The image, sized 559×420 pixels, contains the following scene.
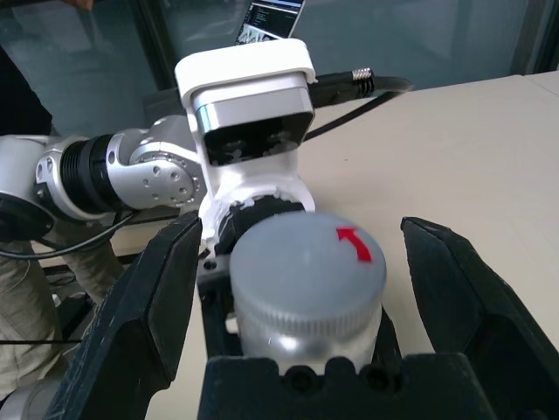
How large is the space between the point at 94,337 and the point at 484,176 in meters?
0.475

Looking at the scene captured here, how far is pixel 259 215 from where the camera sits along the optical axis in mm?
157

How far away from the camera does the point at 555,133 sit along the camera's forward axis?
48.7 cm

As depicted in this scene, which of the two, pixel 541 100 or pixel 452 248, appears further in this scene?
pixel 541 100

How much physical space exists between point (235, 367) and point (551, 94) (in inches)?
29.78

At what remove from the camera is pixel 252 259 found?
10.9 cm

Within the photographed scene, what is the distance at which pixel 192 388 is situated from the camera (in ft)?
0.859

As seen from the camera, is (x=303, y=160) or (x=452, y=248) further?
(x=303, y=160)

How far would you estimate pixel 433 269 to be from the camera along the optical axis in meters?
0.100

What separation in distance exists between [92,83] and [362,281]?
43.74 inches

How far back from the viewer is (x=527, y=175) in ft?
1.373

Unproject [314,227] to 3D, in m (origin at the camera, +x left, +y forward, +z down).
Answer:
(-0.014, 0.118, 0.006)

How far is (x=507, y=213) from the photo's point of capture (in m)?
0.371

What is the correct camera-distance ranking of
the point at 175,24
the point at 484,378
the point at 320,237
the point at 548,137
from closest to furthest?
1. the point at 484,378
2. the point at 320,237
3. the point at 548,137
4. the point at 175,24

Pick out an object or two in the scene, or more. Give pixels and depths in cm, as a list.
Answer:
- cap (306, 257): 10.7 cm

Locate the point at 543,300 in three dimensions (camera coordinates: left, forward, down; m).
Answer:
(-0.224, 0.281, 0.075)

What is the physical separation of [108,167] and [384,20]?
92.3cm

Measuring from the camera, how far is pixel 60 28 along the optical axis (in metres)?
0.891
